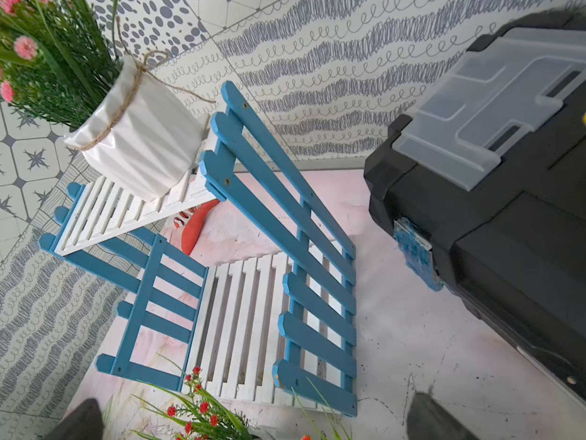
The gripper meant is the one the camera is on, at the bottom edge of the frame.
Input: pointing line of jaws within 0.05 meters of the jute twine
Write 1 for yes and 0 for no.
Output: 0
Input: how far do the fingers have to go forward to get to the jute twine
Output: approximately 0.215 meters
